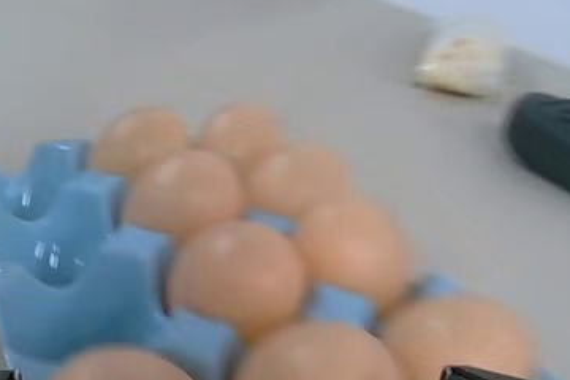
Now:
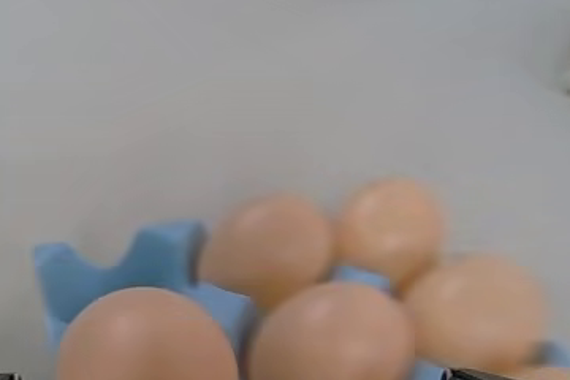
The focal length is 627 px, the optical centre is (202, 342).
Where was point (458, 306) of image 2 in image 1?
[284, 176]
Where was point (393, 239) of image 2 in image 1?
[242, 146]
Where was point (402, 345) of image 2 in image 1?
[236, 191]
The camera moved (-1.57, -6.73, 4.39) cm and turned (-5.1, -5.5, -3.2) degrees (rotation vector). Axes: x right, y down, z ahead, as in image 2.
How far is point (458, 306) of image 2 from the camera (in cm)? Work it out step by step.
Match in image 1: (284, 176)
Lens distortion: small
Corrected for the turn = (284, 176) rotated by (5.1, 5.5, 3.2) degrees = (361, 118)
Shift in y = 118 - 306 = -188 px
Pixels from centre = 118 - 342 = -224 px
Depth = (focal length × move down - pixels from centre × move ahead) / shift = (627 × (-6.73) - (-224) × 4.39) / (-188) = (-4219.71 - (-983.36)) / (-188) = -3236.35 / (-188) = 17.2 cm
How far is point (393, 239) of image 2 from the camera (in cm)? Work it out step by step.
Match in image 1: (242, 146)
Lens distortion: small
Corrected for the turn = (242, 146) rotated by (5.1, 5.5, 3.2) degrees = (318, 84)
Shift in y = 84 - 239 = -155 px
Pixels from centre = 84 - 342 = -258 px
Depth = (focal length × move down - pixels from centre × move ahead) / shift = (627 × (-6.73) - (-258) × 4.39) / (-155) = (-4219.71 - (-1132.62)) / (-155) = -3087.09 / (-155) = 19.9 cm
